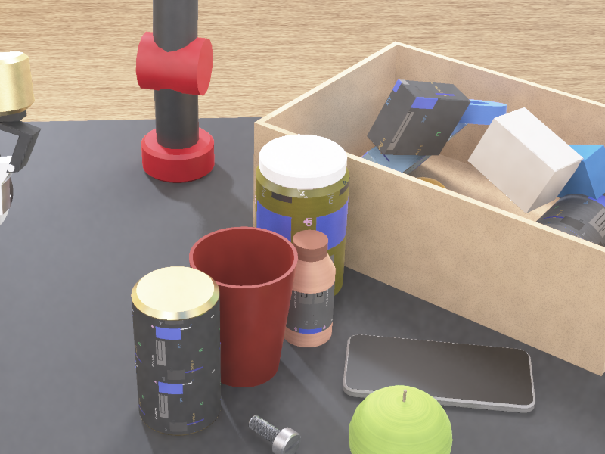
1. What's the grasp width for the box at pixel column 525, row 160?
Roughly 3.6 inches
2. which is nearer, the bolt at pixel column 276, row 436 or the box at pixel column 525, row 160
The bolt
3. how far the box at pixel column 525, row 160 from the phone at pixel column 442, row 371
Roughly 8.4 inches
